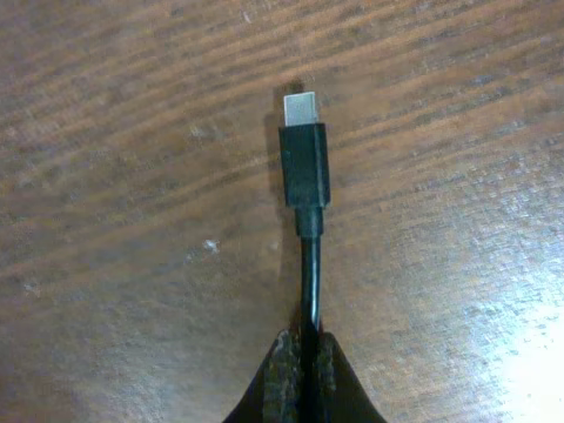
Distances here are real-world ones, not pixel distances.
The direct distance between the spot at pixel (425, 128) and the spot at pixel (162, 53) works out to 67 mm.
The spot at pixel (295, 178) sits 86 mm from the camera.
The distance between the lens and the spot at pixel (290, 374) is 71 mm.
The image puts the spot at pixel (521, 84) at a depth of 86 mm.
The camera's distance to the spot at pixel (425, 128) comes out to 90 mm.
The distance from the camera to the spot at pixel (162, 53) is 95 mm.
